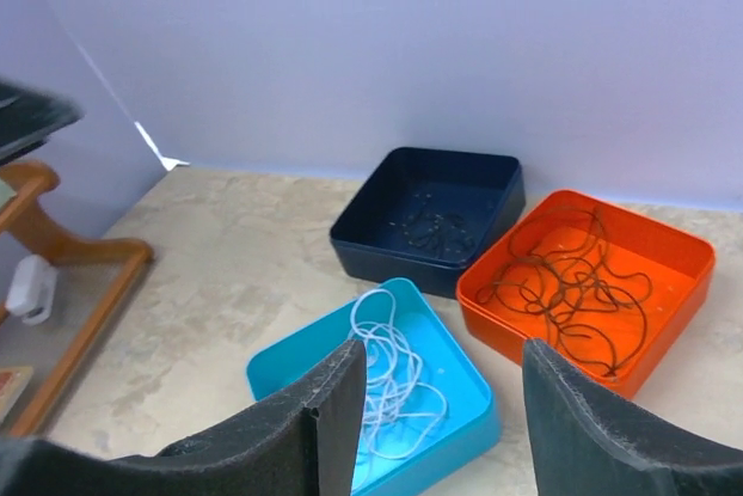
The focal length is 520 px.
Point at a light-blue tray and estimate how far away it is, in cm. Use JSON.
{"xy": [465, 435], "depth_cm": 41.8}
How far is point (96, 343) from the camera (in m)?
0.64
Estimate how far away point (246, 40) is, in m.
0.65
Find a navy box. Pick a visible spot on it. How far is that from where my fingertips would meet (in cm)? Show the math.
Where the fingertips would meet: at (442, 348), depth: about 15.0 cm
Navy box: at (440, 202), depth: about 68.3 cm
Ahead = object depth - fingertip depth = 68.3 - 15.0 = 53.3 cm
Right of the fingertips: about -0.9 cm
Down from the fingertips: about -13.7 cm
Straight-line distance = sqrt(ahead^2 + right^2 + down^2) = sqrt(53.3^2 + (-0.9)^2 + (-13.7)^2) = 55.0 cm
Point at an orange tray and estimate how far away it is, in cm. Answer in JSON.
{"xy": [577, 227], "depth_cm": 59.7}
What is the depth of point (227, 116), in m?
0.77
